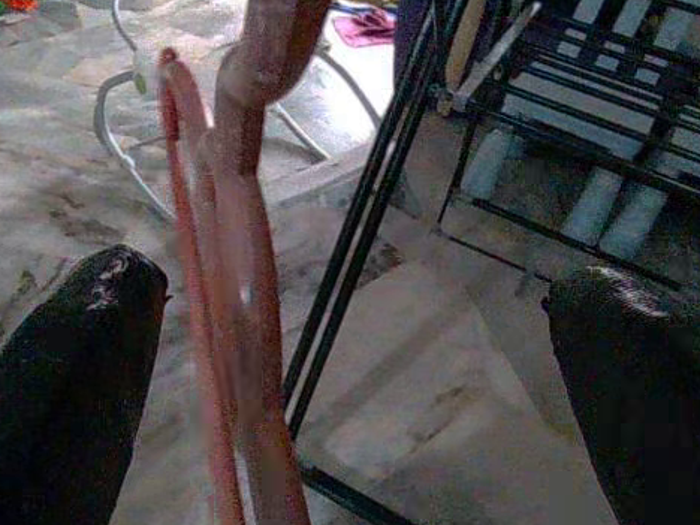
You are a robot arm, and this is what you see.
The surface at (x=425, y=299) lies at a distance from the surface at (x=398, y=498) of about 0.37 m.
The front-to-back separation from the surface at (x=8, y=281) back to the surface at (x=425, y=299) is 0.14 m.
Between the surface at (x=65, y=240) and the surface at (x=495, y=477), the distance is 0.78 m.
